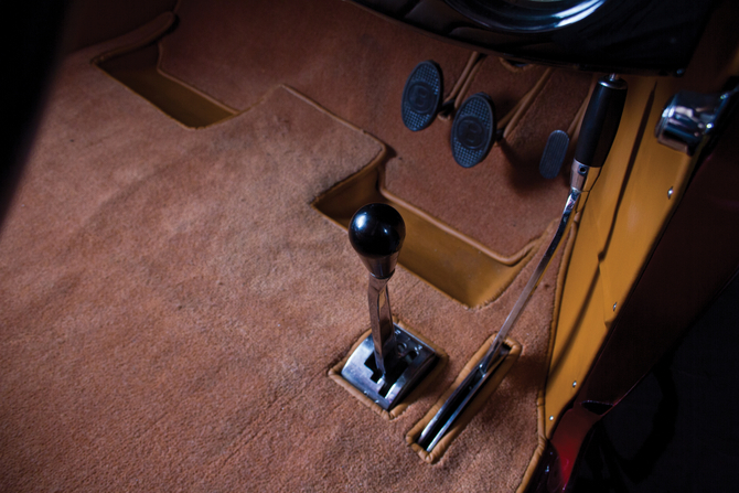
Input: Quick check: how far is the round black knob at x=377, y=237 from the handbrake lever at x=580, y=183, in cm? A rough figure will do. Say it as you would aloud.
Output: twenty centimetres
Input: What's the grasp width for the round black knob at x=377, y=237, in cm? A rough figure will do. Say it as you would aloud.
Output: five centimetres
